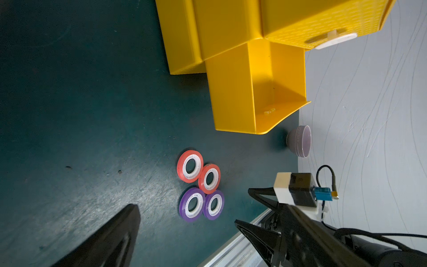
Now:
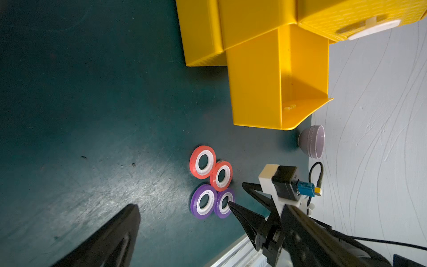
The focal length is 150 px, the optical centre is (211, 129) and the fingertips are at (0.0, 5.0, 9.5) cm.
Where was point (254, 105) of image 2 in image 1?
[231, 111]
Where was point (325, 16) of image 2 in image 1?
[286, 32]
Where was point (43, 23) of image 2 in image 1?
[24, 40]
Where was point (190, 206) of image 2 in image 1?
[179, 210]
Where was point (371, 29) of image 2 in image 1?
[333, 40]
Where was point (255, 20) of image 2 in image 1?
[227, 35]
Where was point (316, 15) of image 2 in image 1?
[278, 31]
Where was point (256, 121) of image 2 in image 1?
[234, 126]
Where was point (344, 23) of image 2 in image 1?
[308, 36]
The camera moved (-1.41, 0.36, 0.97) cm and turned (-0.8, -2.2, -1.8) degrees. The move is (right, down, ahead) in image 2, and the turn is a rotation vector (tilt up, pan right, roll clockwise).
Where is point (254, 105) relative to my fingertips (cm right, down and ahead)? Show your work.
Match in image 1: (231, 111)
Lens distortion: small
Corrected for the turn = (231, 111) rotated by (0.8, 2.2, 1.8) degrees = (238, 109)
Parallax in x = 238 − 254 = -16 px
Pixels from centre = 238 − 211 = 27 px
Depth = (focal length × move right − pixels from centre × move ahead) ÷ parallax = (150 × (-1.41) − 27 × 0.97) ÷ (-16) = (-211.5 − 26.19) ÷ (-16) = -237.69 ÷ (-16) = 14.9 cm
Right of the camera ≈ 4.3 cm
Down from the camera ≈ -2.2 cm
Offset = (right, down, depth) − fingertips = (4.3, -2.2, 14.9) − (0.0, 5.0, 9.5) = (4.3, -7.2, 5.4) cm
Between the fingers? no
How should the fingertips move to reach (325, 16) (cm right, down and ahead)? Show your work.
Match in image 1: (286, 32)
Lens distortion: small
Corrected for the turn = (286, 32) rotated by (0.8, 2.2, 1.8) degrees = (297, 30)
Parallax in x = 297 − 325 = -28 px
Pixels from centre = 297 − 211 = 86 px
Depth = (focal length × move right − pixels from centre × move ahead) ÷ parallax = (150 × (-1.41) − 86 × 0.97) ÷ (-28) = (-211.5 − 83.42) ÷ (-28) = -294.92 ÷ (-28) = 10.5 cm
Right of the camera ≈ 8.0 cm
Down from the camera ≈ -7.5 cm
Offset = (right, down, depth) − fingertips = (8.0, -7.5, 10.5) − (0.0, 5.0, 9.5) = (8.0, -12.5, 1.0) cm
Between the fingers? no
